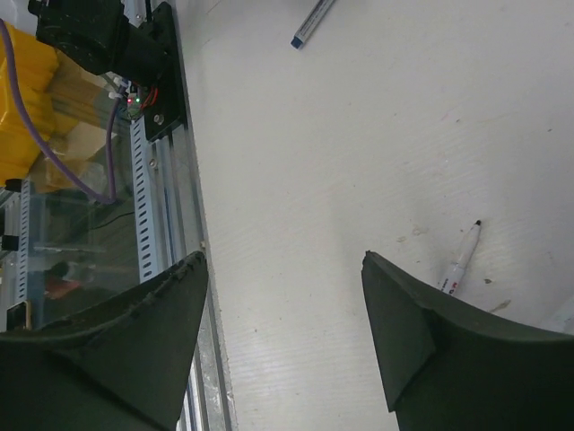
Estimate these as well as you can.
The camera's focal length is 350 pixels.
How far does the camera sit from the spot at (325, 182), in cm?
That's 29.6cm.
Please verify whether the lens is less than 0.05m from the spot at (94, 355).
No.
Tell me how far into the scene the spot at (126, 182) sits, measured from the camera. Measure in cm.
48.4cm or so.
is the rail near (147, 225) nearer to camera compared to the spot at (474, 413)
No.
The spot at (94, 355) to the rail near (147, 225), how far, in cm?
My estimate is 39.6cm.
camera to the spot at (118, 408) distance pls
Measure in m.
The depth is 0.074m.
